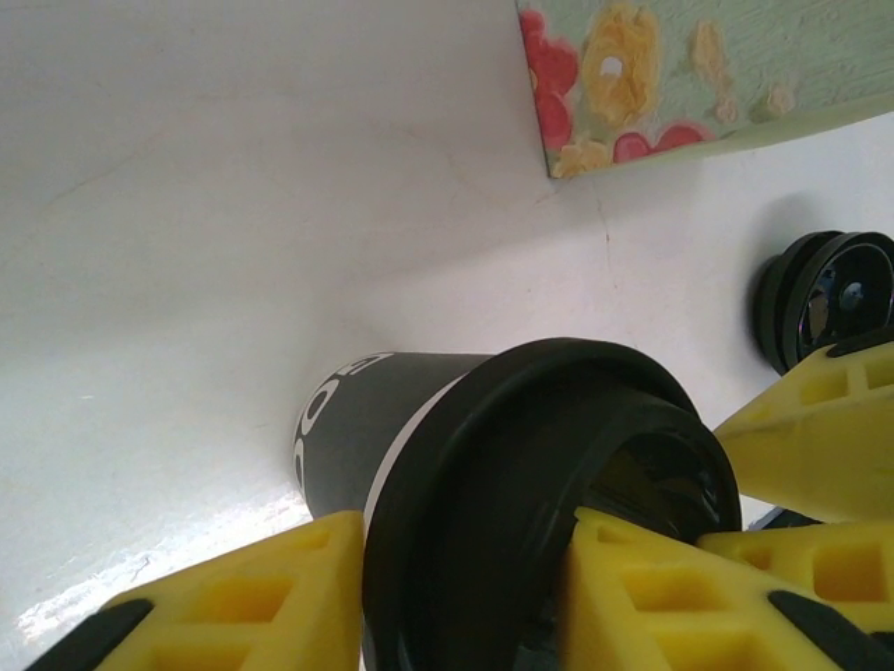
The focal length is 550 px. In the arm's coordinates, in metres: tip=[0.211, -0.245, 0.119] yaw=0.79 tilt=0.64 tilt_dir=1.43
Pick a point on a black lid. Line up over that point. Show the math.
Black lid: at (559, 462)
Going straight down, the gripper lands at: (456, 539)
Offset right in the picture ~ 0.011 m
Offset up in the picture ~ 0.015 m
Picture right, in the arm's axes = (cos(yaw), sin(yaw)) = (cos(0.79), sin(0.79)) = (0.704, 0.710)
Picture up, in the arm's axes = (-sin(yaw), cos(yaw)) = (-0.710, 0.704)
Move = offset right * picture right + offset up * picture up = 0.011 * (0.704, 0.710) + 0.015 * (-0.710, 0.704) = (-0.003, 0.018) m
New position = tip + move = (0.211, -0.245) + (-0.003, 0.018) = (0.208, -0.227) m
Distance to move = sqrt((-0.003)**2 + 0.018**2) = 0.018 m
Lined up already (within 0.02 m)? 0.018 < 0.02, so yes
